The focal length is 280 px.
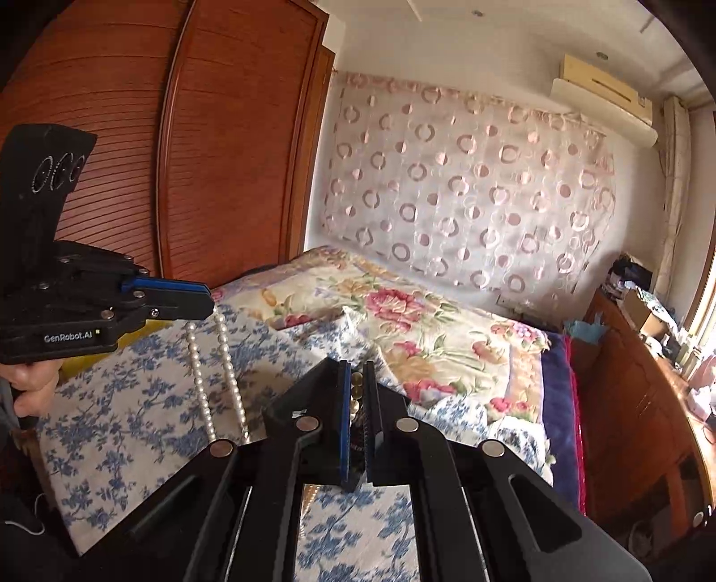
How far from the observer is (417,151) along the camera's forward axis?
70.61 inches

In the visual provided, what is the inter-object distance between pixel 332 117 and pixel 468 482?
2481mm

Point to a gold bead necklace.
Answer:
[356,394]

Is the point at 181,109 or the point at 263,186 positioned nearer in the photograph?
the point at 181,109

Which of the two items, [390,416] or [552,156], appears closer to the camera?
[390,416]

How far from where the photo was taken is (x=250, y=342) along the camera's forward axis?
1.467ft

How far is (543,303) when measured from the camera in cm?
173.5

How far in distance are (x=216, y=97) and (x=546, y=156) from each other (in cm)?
195.7

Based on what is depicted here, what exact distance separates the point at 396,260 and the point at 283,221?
3.593 feet

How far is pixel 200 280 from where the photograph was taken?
40.05 inches

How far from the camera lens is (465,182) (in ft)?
5.69

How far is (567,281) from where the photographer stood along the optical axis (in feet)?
5.21

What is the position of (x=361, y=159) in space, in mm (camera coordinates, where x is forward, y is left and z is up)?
(2000, -42, 1143)

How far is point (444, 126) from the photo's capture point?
1626 mm

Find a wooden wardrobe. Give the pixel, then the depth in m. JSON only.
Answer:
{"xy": [224, 156], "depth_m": 0.880}

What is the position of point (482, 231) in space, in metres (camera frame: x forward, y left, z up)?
(1.816, -0.914, 0.515)

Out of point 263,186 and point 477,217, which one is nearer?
point 263,186

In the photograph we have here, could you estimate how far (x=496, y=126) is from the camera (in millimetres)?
1459

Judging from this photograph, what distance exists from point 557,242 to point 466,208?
0.73 metres
